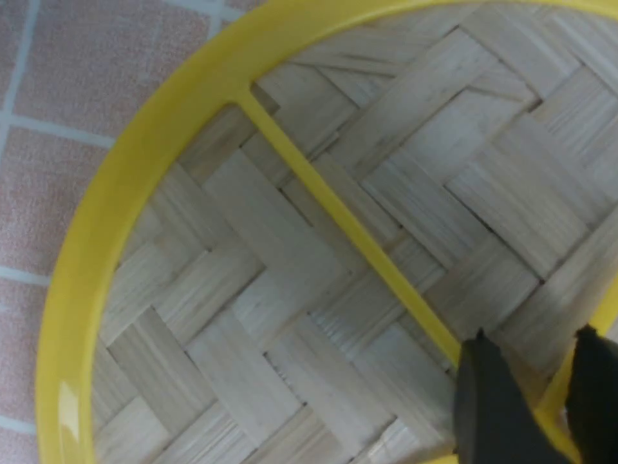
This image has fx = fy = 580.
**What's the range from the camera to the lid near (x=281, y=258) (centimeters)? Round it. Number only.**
14

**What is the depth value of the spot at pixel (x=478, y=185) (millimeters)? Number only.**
137

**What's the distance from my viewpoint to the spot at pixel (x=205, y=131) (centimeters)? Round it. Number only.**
14

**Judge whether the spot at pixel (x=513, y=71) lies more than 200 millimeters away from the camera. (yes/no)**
no

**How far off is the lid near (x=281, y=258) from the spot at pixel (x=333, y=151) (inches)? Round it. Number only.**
1

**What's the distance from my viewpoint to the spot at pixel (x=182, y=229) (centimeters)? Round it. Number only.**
14

